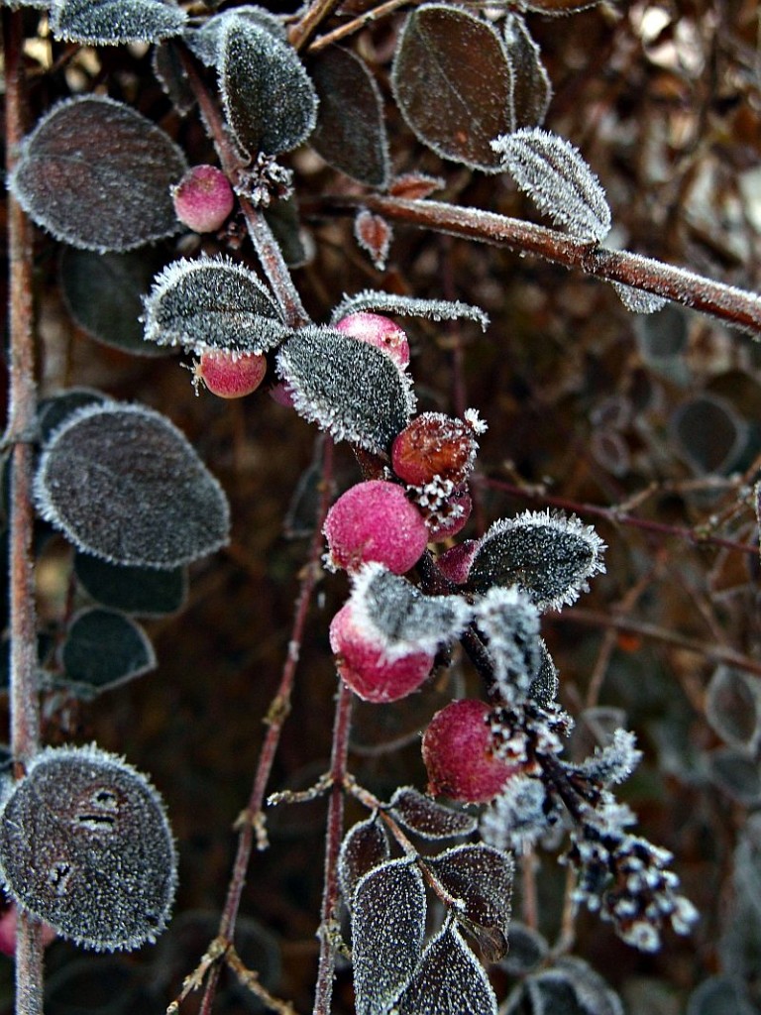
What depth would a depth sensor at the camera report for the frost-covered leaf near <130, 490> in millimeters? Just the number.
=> 166
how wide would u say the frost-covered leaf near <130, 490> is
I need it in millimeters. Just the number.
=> 17
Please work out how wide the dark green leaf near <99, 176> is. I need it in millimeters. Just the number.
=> 17
